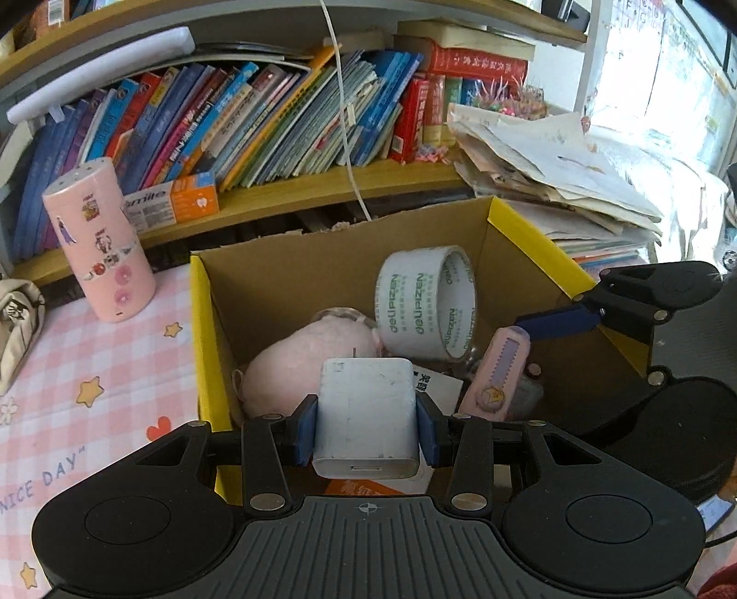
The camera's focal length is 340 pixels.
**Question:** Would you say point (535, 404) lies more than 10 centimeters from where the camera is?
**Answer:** yep

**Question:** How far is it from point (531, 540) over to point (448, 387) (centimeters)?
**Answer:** ~18.2 centimeters

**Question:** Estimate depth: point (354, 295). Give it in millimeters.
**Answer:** ~274 millimeters

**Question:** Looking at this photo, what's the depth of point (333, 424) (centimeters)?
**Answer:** ~13.1 centimeters

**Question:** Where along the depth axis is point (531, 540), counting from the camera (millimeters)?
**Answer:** ~46 millimeters

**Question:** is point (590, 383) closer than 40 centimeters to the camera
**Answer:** yep

